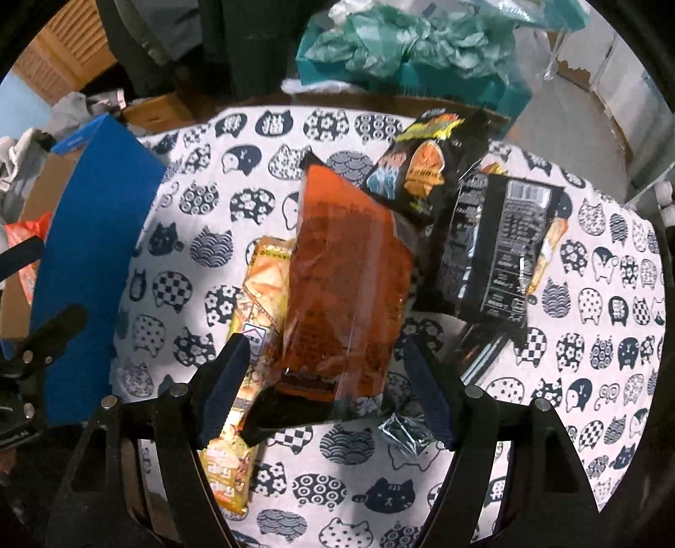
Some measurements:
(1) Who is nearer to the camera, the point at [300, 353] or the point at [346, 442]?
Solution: The point at [300, 353].
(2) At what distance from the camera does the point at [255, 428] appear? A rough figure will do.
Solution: Roughly 114 mm.
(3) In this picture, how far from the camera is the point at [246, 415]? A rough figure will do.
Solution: Roughly 116 mm.
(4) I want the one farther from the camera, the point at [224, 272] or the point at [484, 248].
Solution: The point at [224, 272].
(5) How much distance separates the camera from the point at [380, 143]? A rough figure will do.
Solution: Roughly 201 mm.
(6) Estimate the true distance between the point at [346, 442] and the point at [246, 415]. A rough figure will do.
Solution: Roughly 92 mm.
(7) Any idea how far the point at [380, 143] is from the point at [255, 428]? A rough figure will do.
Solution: Roughly 227 mm.
